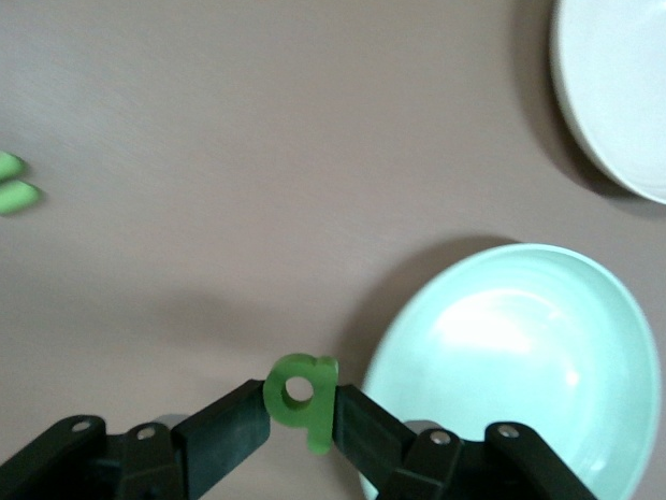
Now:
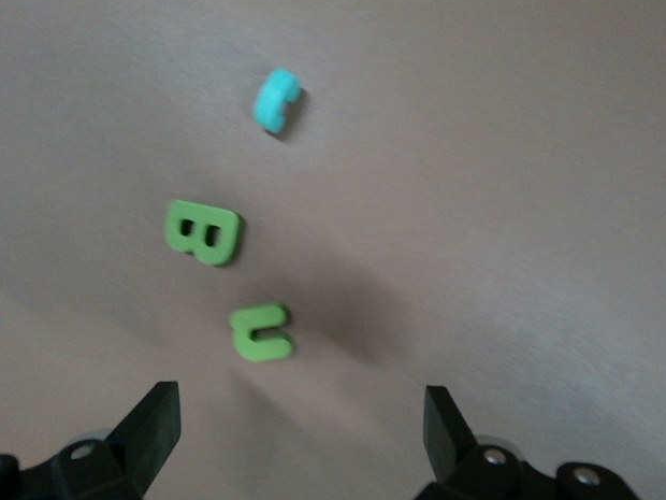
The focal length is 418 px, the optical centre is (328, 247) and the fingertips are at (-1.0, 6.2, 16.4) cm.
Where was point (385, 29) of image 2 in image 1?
out of view
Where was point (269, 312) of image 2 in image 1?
[1, 161]
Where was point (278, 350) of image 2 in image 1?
[21, 194]
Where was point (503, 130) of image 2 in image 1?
out of view
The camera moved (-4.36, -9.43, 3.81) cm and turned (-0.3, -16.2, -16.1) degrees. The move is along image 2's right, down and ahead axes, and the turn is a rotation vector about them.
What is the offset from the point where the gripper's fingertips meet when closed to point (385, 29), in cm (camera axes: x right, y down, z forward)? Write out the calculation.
In image 1: out of view, so can't triangulate
Estimated depth ≈ 17.6 cm
Right of the camera = (x - centre x) * depth / focal length = (385 - 328) * 17.6 / 418 = 2.4 cm
Down from the camera = (y - centre y) * depth / focal length = (29 - 247) * 17.6 / 418 = -9.2 cm
From the fingertips = (right, down, depth) - fingertips = (2.4, -9.2, 17.6) - (-1.0, 6.2, 16.4) = (3.4, -15.4, 1.2) cm
Between the fingers? no
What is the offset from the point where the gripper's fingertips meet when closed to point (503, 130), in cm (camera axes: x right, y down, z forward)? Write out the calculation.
In image 1: out of view, so can't triangulate
Estimated depth ≈ 17.7 cm
Right of the camera = (x - centre x) * depth / focal length = (503 - 328) * 17.7 / 418 = 7.4 cm
Down from the camera = (y - centre y) * depth / focal length = (130 - 247) * 17.7 / 418 = -5.0 cm
From the fingertips = (right, down, depth) - fingertips = (7.4, -5.0, 17.7) - (-1.0, 6.2, 16.4) = (8.4, -11.2, 1.3) cm
Between the fingers? no
